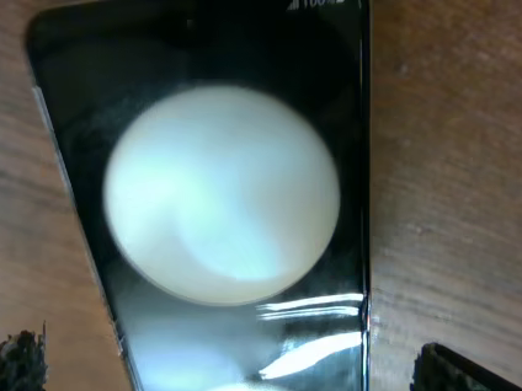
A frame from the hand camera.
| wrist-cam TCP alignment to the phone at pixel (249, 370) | right by 0.005 metres, then down by 0.024 metres |
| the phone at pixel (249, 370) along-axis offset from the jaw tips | 0.020 metres |
